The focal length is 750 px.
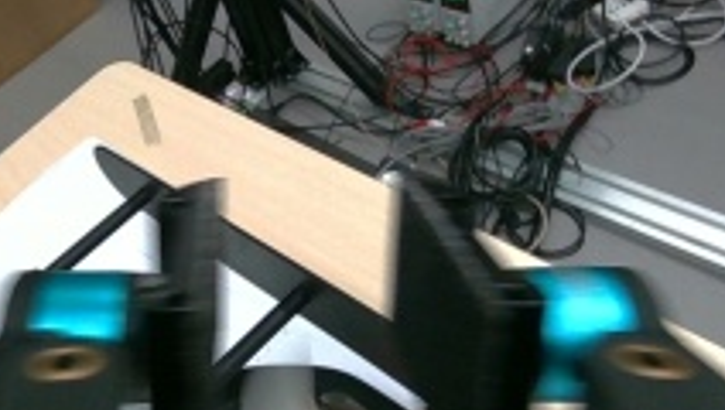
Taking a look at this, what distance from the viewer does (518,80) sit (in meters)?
1.426

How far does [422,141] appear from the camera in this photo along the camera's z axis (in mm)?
1417

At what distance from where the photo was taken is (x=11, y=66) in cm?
186.7

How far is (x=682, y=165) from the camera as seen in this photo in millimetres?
1253

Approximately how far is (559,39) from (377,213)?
1134mm

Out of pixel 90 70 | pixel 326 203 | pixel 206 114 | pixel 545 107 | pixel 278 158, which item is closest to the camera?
pixel 326 203

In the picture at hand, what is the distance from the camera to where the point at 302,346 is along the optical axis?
1.237ft

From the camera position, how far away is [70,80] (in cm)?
180.4

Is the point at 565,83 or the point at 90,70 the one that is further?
the point at 90,70

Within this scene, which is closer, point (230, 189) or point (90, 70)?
point (230, 189)

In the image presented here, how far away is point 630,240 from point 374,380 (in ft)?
3.082

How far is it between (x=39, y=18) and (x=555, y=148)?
53.51 inches

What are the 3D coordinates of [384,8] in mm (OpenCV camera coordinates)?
(43, -438, 1695)

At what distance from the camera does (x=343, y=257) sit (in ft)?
1.384

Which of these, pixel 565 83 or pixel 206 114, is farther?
pixel 565 83

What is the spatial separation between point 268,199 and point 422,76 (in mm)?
1102

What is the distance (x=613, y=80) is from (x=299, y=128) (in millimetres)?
578

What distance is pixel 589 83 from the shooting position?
1390mm

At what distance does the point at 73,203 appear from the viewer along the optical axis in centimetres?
50.2

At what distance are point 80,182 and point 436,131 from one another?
3.183 ft

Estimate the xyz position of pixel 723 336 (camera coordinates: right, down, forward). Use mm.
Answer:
(467, 174, 1072)

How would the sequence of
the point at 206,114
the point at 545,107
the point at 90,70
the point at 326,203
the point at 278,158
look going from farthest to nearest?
the point at 90,70 → the point at 545,107 → the point at 206,114 → the point at 278,158 → the point at 326,203

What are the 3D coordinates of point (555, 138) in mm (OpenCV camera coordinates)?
(316, -112, 1326)
